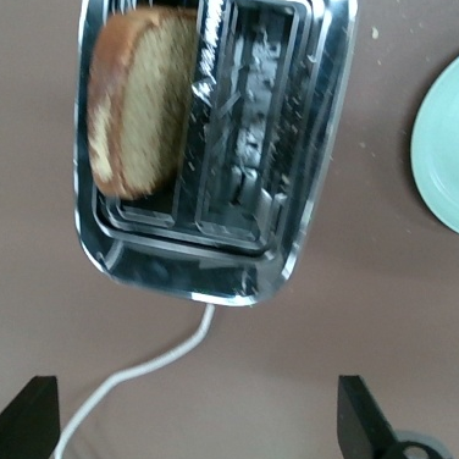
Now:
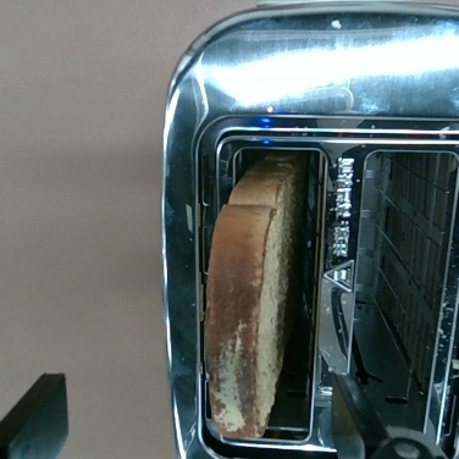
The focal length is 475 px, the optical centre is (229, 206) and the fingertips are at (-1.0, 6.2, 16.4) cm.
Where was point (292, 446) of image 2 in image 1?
[163, 230]
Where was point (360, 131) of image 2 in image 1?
out of view
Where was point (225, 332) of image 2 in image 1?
[100, 93]
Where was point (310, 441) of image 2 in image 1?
[177, 227]
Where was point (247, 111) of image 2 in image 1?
out of view
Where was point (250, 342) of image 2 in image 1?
[117, 103]
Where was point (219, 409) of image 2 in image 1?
[94, 158]
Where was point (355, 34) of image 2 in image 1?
out of view
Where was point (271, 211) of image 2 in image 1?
[150, 23]
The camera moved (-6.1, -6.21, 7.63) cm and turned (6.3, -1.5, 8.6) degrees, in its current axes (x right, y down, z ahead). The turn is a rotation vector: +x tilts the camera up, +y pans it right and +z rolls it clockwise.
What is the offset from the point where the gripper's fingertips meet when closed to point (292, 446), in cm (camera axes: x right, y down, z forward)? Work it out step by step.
Match in image 1: (163, 230)
Lens distortion: small
Without the rotation = (163, 230) rotated by (-6.3, 1.5, -8.6) degrees = (183, 291)
Shift in y = 291 − 446 = -155 px
Pixels from centre = 291 − 206 = 85 px
Depth = (focal length × move down − pixels from centre × move ahead) / shift = (475 × (-6.21) − 85 × 7.63) / (-155) = (-2949.75 − 648.55) / (-155) = -3598.3 / (-155) = 23.2 cm
Right of the camera = (x − centre x) × depth / focal length = (292 − 229) × 23.2 / 475 = 3.1 cm
Down from the camera = (y − centre y) × depth / focal length = (446 − 206) × 23.2 / 475 = 11.7 cm
From the fingertips = (right, down, depth) − fingertips = (3.1, 11.7, 23.2) − (-1.0, 6.2, 16.4) = (4.1, 5.5, 6.8) cm
Between the fingers? no
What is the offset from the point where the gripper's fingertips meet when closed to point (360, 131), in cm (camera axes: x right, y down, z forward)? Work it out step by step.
Match in image 1: out of view, so can't triangulate
Depth ≈ 18.2 cm
Right of the camera = (x − centre x) × depth / focal length = (360 − 229) × 18.2 / 475 = 5.0 cm
Down from the camera = (y − centre y) × depth / focal length = (131 − 206) × 18.2 / 475 = -2.9 cm
From the fingertips = (right, down, depth) − fingertips = (5.0, -2.9, 18.2) − (-1.0, 6.2, 16.4) = (6.0, -9.1, 1.8) cm
Between the fingers? no
